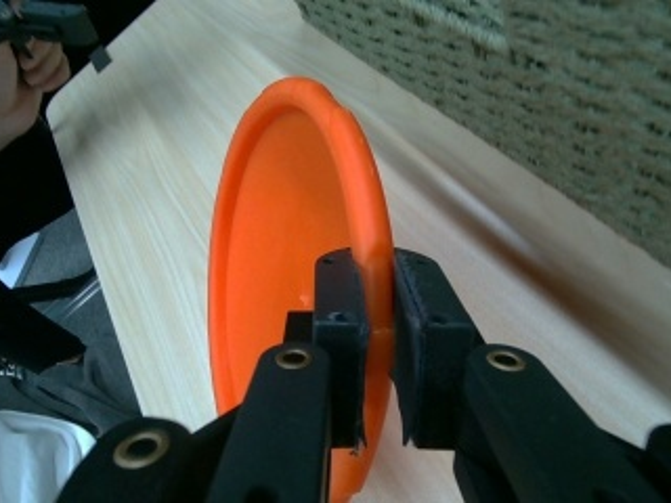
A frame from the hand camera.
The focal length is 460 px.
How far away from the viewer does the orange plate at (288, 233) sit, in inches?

Estimated at 8.0 in.

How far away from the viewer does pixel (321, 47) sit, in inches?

Estimated at 13.4 in.

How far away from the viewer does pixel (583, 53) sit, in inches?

Estimated at 5.6 in.

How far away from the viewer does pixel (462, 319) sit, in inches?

Estimated at 2.9 in.

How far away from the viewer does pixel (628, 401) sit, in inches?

Estimated at 6.7 in.

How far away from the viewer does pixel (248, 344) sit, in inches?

Estimated at 8.8 in.

